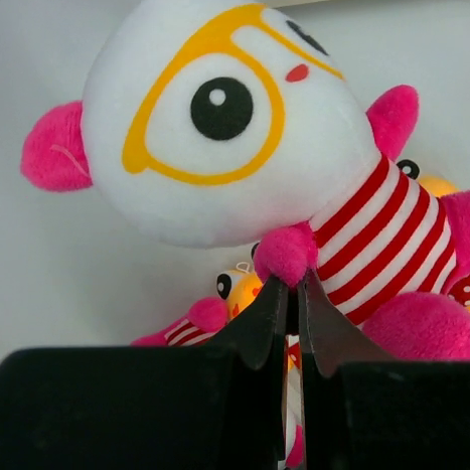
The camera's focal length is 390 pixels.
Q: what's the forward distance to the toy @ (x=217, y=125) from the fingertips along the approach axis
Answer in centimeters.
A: Approx. 3.1 cm.
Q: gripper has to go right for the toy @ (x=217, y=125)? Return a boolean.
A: false
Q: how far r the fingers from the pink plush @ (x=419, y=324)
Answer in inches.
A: Around 1.9 in, I'd say.
